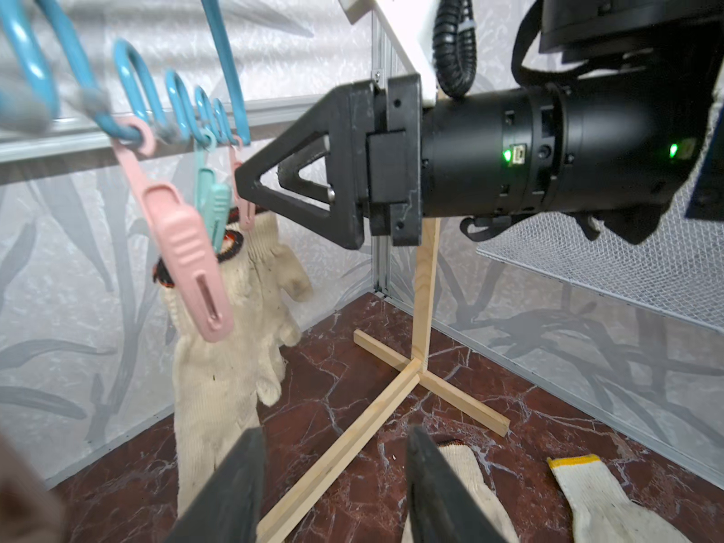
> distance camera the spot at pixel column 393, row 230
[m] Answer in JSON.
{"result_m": 0.137}
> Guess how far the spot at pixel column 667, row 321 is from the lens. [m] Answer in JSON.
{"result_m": 0.439}
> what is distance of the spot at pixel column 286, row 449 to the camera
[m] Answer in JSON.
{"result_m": 0.413}
